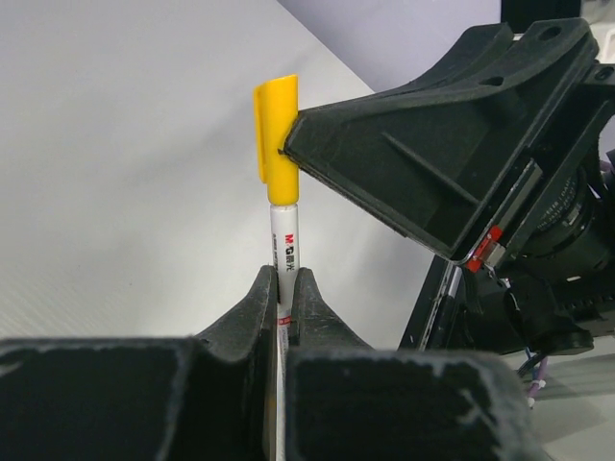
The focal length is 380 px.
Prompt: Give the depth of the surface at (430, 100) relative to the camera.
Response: 13.0cm

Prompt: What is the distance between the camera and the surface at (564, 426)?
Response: 90.9cm

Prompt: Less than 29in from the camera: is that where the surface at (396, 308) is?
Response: yes

